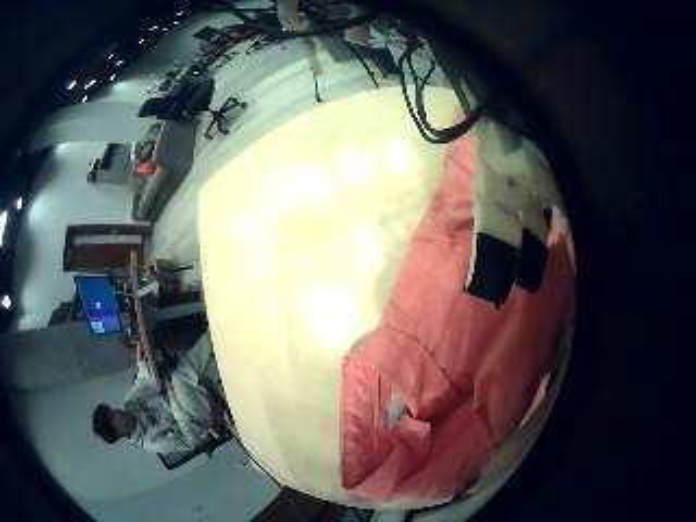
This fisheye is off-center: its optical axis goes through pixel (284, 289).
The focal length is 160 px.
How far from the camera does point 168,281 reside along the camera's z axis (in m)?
2.053

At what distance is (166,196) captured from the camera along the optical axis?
7.299ft

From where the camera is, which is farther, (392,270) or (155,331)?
(155,331)

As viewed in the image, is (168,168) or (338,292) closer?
(338,292)

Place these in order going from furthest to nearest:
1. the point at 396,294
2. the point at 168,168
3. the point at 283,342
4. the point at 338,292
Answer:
1. the point at 168,168
2. the point at 283,342
3. the point at 338,292
4. the point at 396,294

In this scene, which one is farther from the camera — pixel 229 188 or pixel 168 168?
pixel 168 168

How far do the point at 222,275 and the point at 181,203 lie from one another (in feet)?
8.455

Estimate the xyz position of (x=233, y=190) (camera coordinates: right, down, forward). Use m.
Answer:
(-0.081, -0.159, 0.229)

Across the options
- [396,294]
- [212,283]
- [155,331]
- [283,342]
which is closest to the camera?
[396,294]

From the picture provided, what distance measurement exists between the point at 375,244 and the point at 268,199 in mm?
140

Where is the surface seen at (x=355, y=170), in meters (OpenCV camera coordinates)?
(0.069, -0.116, 0.129)

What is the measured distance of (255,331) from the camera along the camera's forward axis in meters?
0.228

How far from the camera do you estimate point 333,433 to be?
0.170 m

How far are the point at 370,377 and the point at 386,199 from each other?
165 mm

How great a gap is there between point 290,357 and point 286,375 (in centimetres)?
3.1

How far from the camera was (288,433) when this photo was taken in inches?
8.60

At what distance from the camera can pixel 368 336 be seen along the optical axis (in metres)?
0.138

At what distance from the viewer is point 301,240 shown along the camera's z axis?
0.565ft

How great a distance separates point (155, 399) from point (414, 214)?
1551 mm

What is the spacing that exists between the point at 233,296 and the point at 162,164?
2.611 m

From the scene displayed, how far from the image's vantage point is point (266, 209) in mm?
195

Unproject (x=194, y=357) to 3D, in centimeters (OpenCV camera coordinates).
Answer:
(-57.7, 44.0, 91.6)

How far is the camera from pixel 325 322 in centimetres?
16.6
